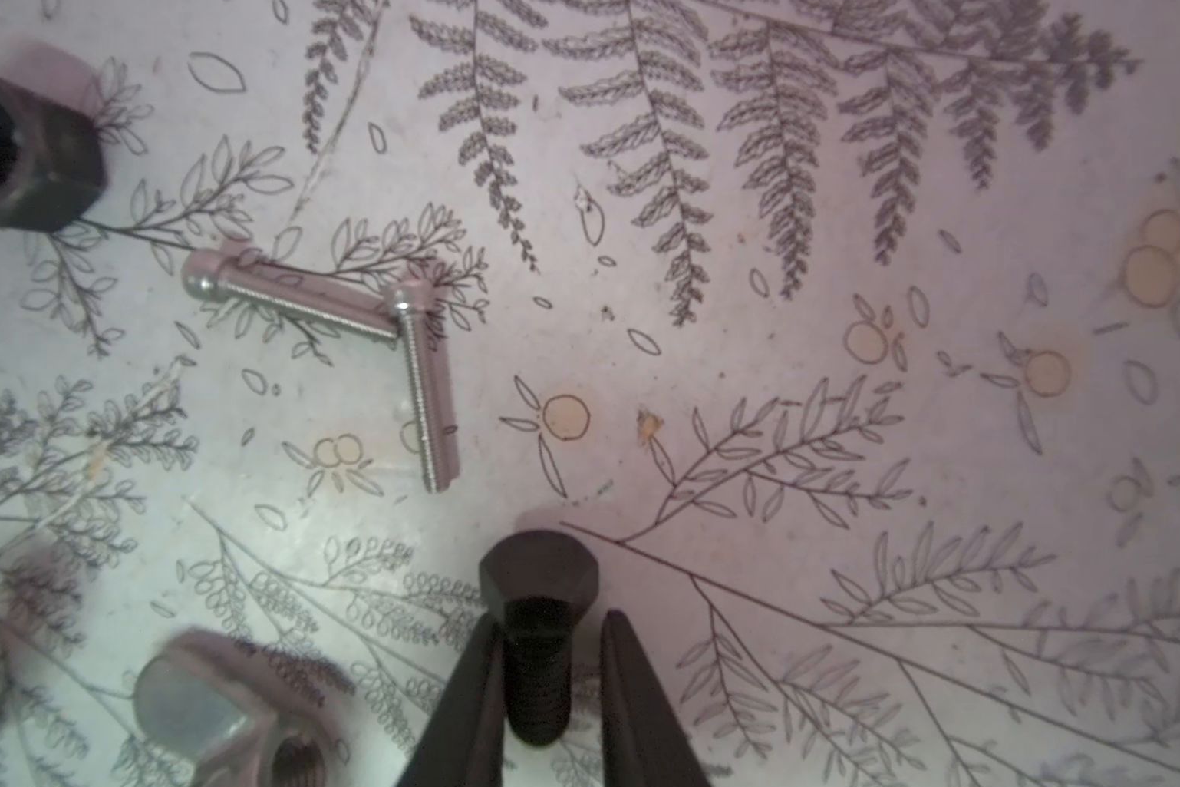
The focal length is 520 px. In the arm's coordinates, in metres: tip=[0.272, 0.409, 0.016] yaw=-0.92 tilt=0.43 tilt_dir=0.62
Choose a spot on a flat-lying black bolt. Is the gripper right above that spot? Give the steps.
Flat-lying black bolt: pixel (538, 595)
Spot straight below the gripper: (557, 648)
Offset right in the picture: about -0.003 m
Offset up in the picture: about 0.014 m
Picture right, in the arm's axes = (cos(yaw), sin(yaw)) = (cos(-0.92), sin(-0.92)) = (0.606, -0.796)
Picture up, in the arm's axes = (-sin(yaw), cos(yaw)) = (0.796, 0.606)
Move = offset right * picture right + offset up * picture up = -0.003 * (0.606, -0.796) + 0.014 * (0.796, 0.606) = (0.009, 0.011) m
New position = tip + move = (0.272, 0.409) + (0.009, 0.011) = (0.281, 0.420) m
Distance to move = sqrt(0.009^2 + 0.011^2) = 0.014 m
Lined up (within 0.02 m)? 0.014 < 0.02, so yes
